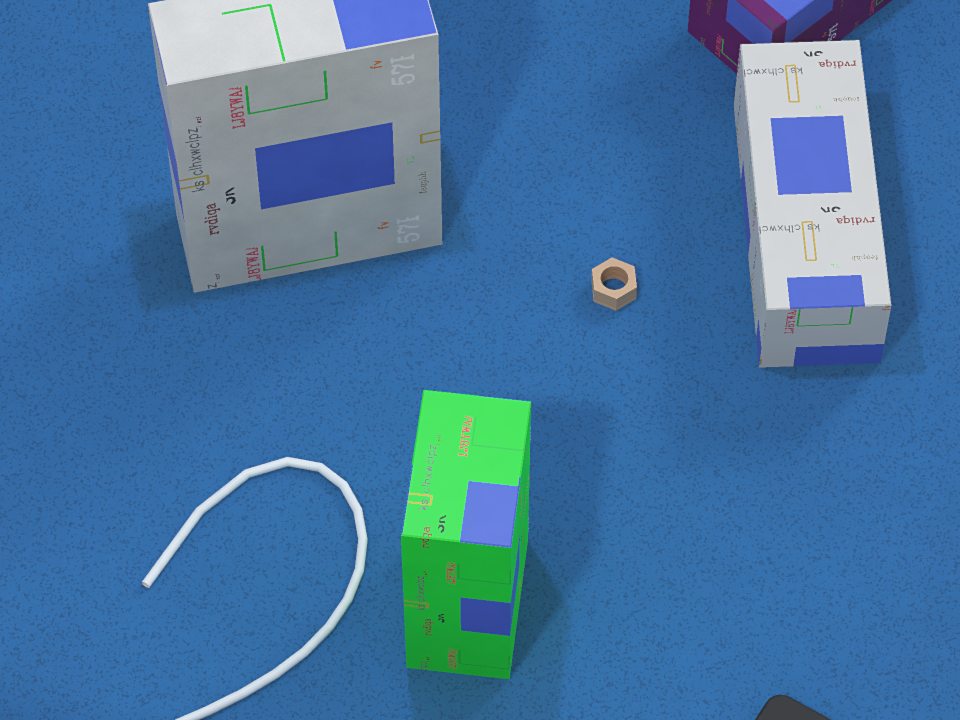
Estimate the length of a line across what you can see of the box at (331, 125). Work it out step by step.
True size ≈ 15.7 cm
Edges: (167, 148), (439, 111)
Size in the image = √((439 - 167)² + (148 - 111)²) = 275 px
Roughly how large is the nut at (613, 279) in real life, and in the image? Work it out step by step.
True size ≈ 3.2 cm
Edges: (611, 258), (616, 309)
Size in the image = √((616 - 611)² + (309 - 258)²) = 51 px
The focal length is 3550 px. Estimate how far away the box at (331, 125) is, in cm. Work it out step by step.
Distance = focal length × true size / size in the image = 3550 × 15.7 / 275 = 202.7 cm
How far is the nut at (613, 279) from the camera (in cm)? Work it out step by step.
Distance = focal length × true size / size in the image = 3550 × 3.2 / 51 = 222.7 cm
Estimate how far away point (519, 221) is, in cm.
217.0
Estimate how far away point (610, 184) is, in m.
2.184
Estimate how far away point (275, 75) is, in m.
1.973
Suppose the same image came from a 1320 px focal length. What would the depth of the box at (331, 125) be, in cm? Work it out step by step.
Distance = focal length × true size / size in the image = 1320 × 15.7 / 275 = 75.4 cm
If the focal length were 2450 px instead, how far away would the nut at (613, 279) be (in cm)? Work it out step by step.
Distance = focal length × true size / size in the image = 2450 × 3.2 / 51 = 153.7 cm
